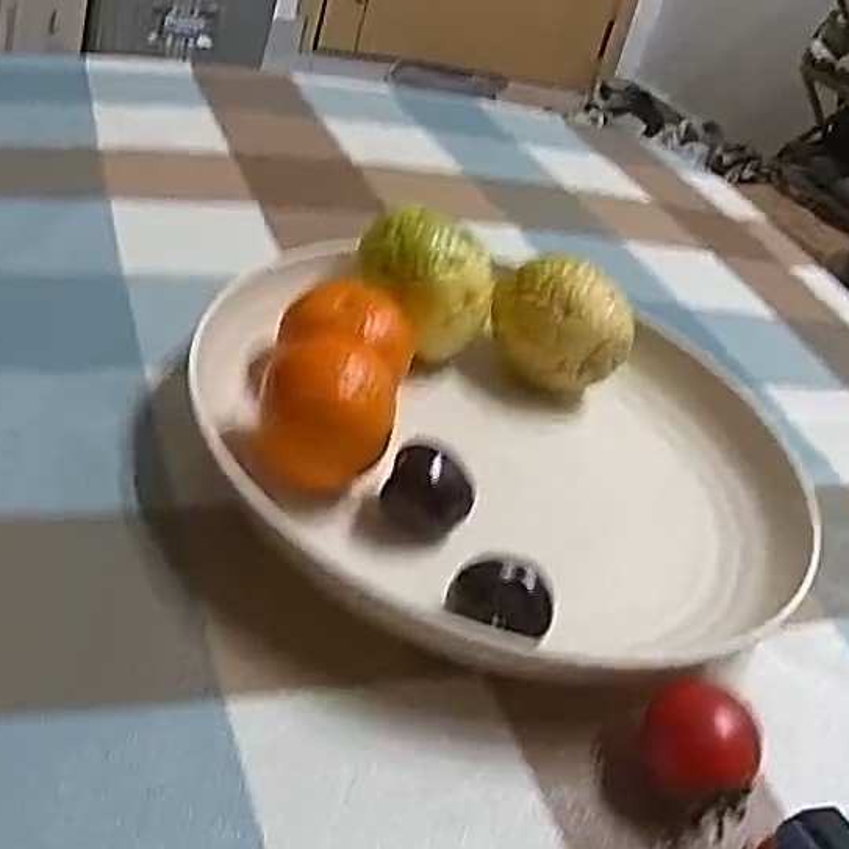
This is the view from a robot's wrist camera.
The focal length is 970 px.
How wide does the paler yellow-green wrinkled fruit located at column 558, row 308 measure?
Answer: 54 mm
What distance is the paler yellow-green wrinkled fruit located at column 558, row 308 from the camera at?
Answer: 356 mm
Depth of the plate located at column 671, row 527 from the viewer?
Answer: 340 mm
